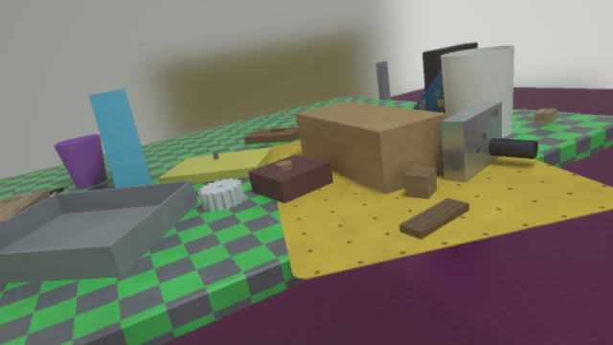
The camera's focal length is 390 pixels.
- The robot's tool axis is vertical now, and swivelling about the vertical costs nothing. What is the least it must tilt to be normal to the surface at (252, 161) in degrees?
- 1°.
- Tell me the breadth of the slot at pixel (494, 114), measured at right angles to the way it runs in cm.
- 1.0 centimetres.
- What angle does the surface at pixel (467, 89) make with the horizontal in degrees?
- 89°.
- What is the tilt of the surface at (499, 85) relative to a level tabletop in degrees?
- 89°.
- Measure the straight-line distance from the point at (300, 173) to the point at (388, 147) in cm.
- 10.6 centimetres.
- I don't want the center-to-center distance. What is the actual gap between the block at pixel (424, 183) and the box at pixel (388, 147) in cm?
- 0.8 centimetres.
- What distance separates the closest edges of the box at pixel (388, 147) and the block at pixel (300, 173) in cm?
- 2.1 centimetres.
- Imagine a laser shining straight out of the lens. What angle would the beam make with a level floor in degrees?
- 18°.
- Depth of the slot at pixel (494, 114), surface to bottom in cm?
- 0.3 centimetres.
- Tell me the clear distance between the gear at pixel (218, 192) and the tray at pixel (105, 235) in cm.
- 1.1 centimetres.
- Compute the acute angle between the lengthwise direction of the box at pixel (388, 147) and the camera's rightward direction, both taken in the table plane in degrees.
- 65°.
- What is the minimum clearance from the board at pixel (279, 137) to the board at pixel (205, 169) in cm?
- 8.7 centimetres.
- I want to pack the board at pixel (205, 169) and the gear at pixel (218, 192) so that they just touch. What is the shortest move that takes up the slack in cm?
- 6.1 centimetres.
